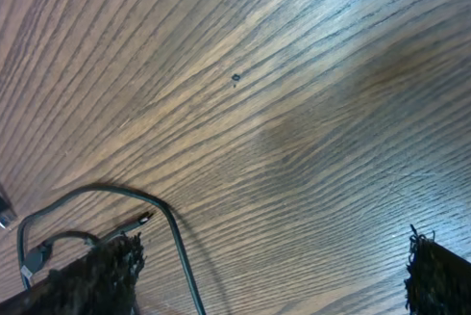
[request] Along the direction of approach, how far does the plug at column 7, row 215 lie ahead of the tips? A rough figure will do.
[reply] about 6 inches
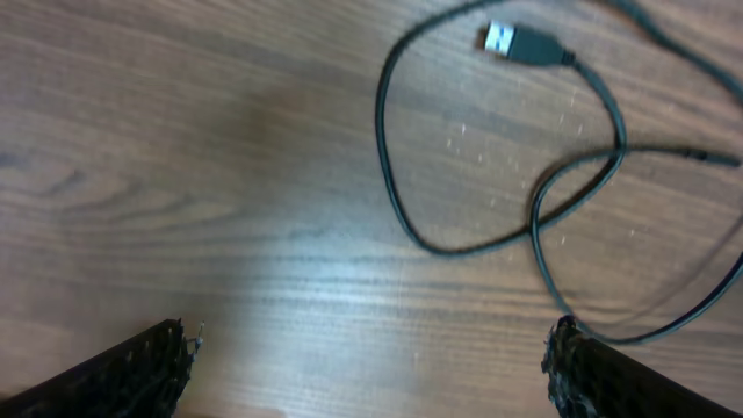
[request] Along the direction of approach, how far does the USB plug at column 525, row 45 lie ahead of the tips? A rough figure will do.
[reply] about 5 inches
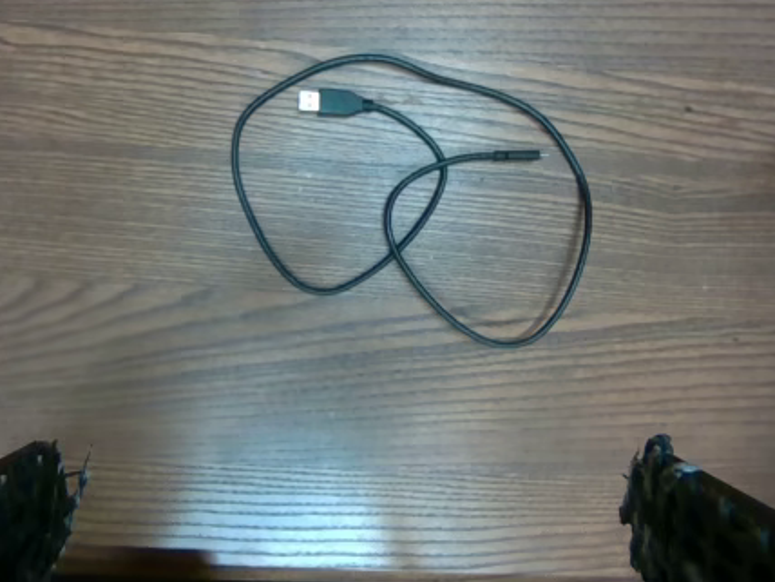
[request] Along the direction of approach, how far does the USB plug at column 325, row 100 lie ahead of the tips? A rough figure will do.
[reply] about 12 inches
